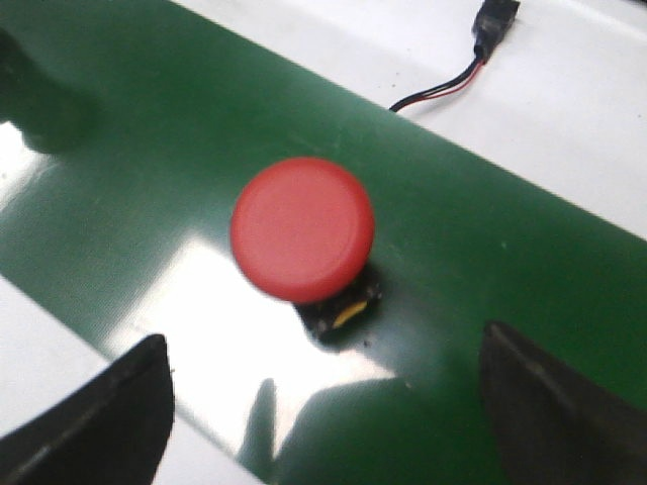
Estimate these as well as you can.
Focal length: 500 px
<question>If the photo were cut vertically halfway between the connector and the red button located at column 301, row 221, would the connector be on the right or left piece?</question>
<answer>Right</answer>
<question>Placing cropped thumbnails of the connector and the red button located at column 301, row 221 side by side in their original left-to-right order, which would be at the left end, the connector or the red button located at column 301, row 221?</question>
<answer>The red button</answer>
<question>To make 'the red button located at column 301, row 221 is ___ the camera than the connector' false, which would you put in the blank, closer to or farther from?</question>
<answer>Farther from</answer>
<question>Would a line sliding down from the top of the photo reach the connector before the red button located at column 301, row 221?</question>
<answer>Yes</answer>
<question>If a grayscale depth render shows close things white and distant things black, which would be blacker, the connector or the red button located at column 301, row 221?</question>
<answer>The connector</answer>
